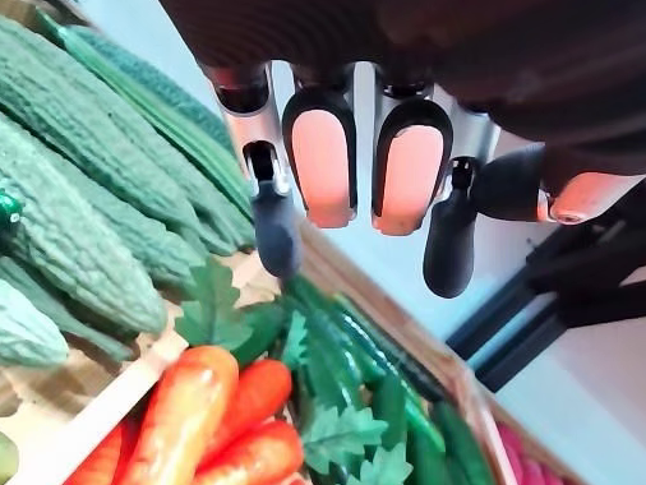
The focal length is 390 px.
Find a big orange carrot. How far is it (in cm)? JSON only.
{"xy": [167, 421], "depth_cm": 19.4}
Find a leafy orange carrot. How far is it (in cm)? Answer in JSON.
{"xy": [267, 453], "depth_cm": 25.3}
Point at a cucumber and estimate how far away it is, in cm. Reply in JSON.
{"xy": [443, 415], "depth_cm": 44.2}
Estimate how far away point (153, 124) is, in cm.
37.9
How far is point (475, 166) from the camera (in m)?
0.134
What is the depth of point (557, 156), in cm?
9.9
